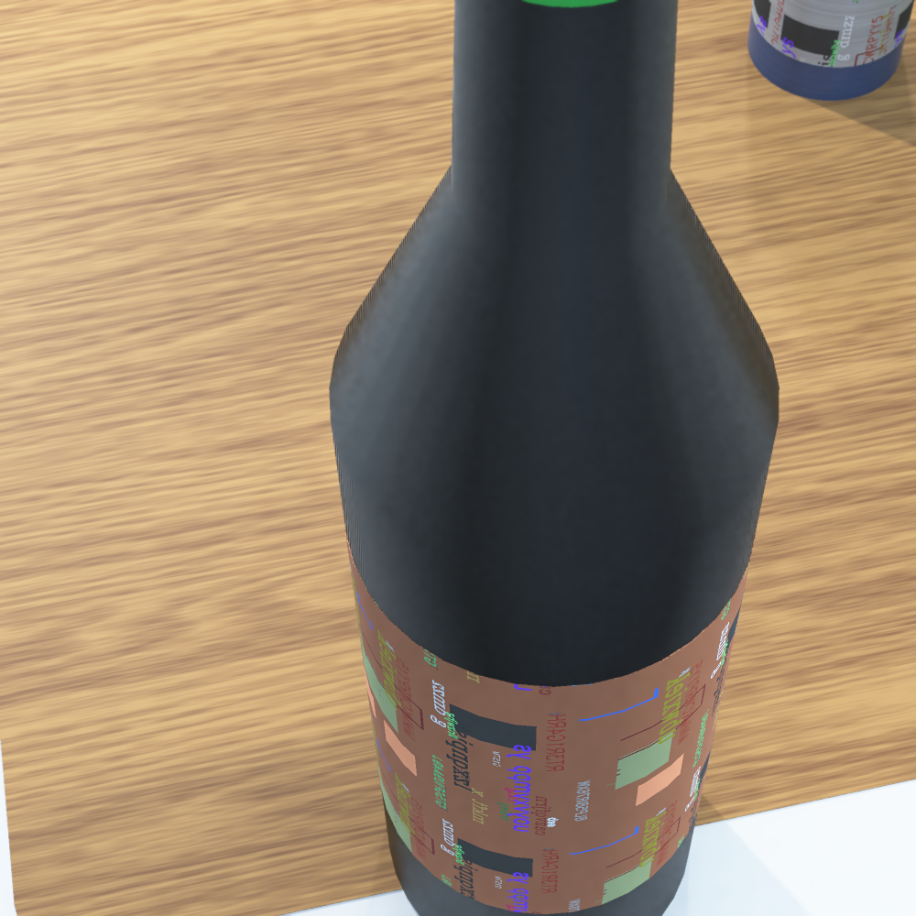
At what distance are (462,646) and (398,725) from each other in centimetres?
5.4

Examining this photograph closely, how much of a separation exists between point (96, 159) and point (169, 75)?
4.3 cm

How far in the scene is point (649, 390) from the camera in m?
0.28

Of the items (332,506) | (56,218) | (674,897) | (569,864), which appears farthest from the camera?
(56,218)

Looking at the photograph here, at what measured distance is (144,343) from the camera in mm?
557

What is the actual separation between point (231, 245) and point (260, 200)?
20 millimetres

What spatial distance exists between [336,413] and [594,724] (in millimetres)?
76

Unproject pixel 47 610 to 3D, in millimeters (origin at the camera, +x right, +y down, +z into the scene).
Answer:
(-112, 42, 507)

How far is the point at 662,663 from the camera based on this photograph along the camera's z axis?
32.6 cm

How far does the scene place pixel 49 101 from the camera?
0.61m

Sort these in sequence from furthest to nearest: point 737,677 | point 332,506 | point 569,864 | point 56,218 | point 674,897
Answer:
point 56,218
point 332,506
point 737,677
point 674,897
point 569,864

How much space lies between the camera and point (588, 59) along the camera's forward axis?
0.764 ft

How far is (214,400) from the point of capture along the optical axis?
545 mm

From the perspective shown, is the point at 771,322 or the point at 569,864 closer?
the point at 569,864

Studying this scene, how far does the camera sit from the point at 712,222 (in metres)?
0.58

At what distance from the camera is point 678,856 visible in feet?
1.41

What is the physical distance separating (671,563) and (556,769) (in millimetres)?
70

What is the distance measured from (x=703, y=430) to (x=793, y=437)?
25.1 cm

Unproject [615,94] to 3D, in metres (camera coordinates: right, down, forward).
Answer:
(0.020, -0.047, 0.239)

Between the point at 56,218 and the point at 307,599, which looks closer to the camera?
the point at 307,599

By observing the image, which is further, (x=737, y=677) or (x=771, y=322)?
(x=771, y=322)

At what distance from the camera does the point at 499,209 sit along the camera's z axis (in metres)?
0.26

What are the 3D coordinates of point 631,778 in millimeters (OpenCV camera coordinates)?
(34, 62, 363)
